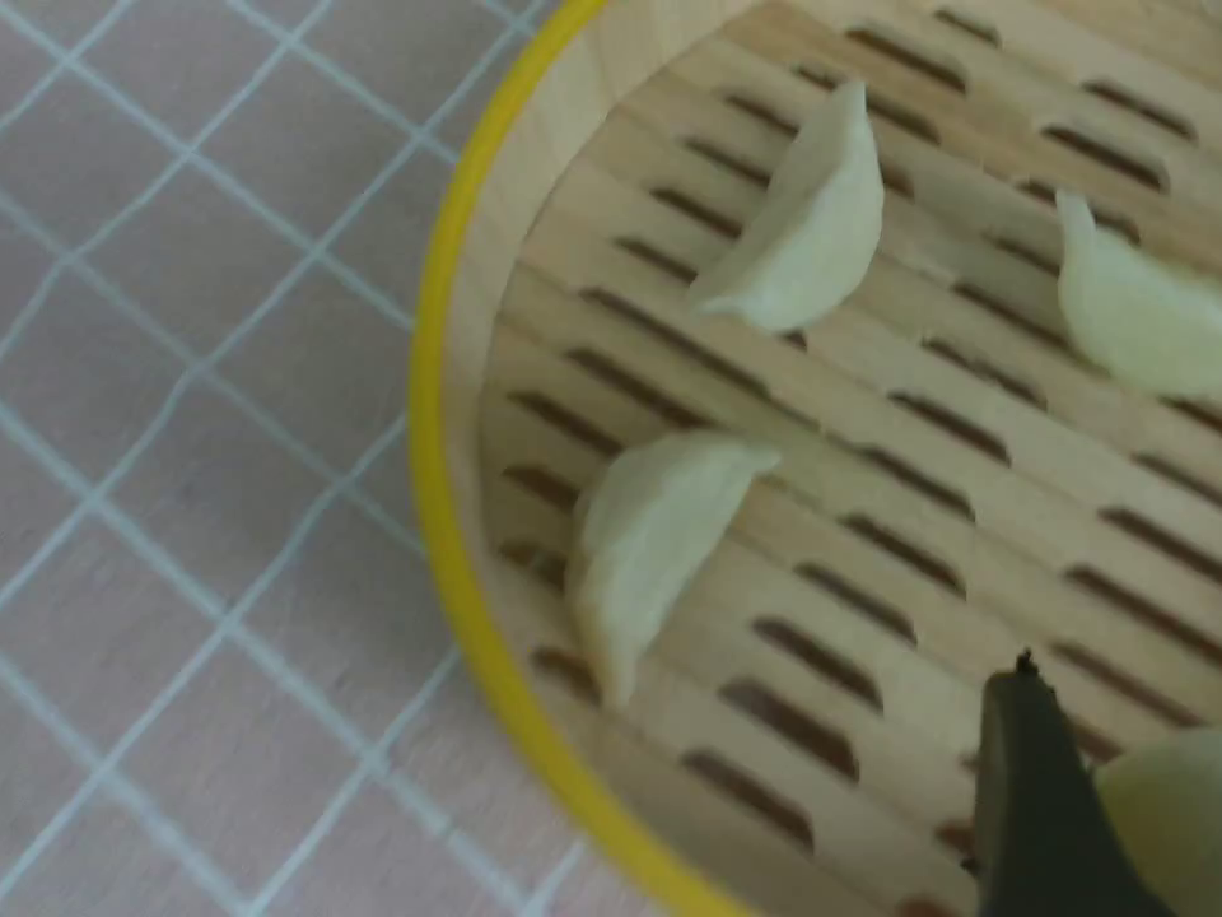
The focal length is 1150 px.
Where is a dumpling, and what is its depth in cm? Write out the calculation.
Pixel: (796, 263)
Edges: (769, 190), (871, 262)
Span in the image = sqrt((871 - 769)^2 + (262 - 190)^2) = 125 px
True span: about 2.8 cm
Distance = focal length * true span / span in the image = 1150 * 2.8 / 125 = 25.8 cm
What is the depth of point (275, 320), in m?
0.301
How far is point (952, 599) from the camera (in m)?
0.232
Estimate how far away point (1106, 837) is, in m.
0.086
